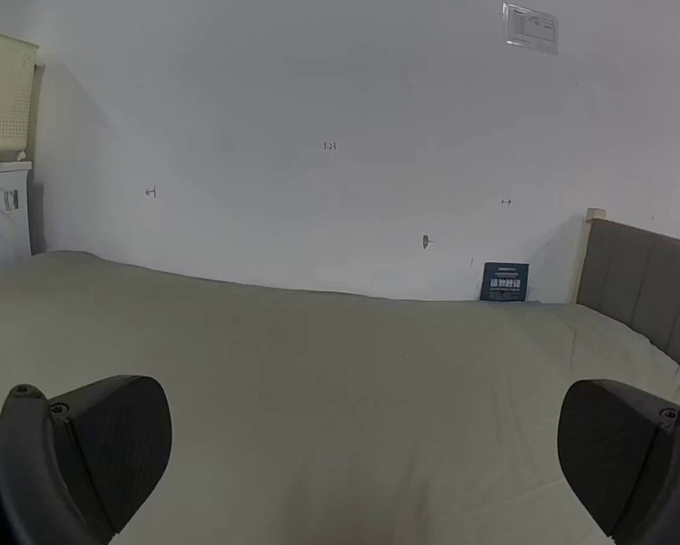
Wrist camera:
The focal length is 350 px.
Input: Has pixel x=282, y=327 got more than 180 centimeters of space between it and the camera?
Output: no
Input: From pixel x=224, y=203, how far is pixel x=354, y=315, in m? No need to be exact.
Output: approx. 0.57 meters
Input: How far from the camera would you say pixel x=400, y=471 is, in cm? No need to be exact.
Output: approx. 44 centimeters
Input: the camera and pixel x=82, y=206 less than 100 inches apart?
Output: yes
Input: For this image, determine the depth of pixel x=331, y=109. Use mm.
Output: approx. 1010 millimeters
